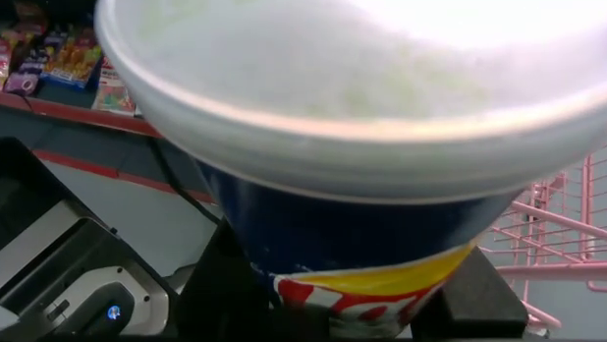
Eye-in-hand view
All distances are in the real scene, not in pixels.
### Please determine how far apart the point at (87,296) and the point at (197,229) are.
30.6 in

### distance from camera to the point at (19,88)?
34.8 in

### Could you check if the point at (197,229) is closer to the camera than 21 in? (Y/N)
N

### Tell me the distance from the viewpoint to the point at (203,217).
47.5 in

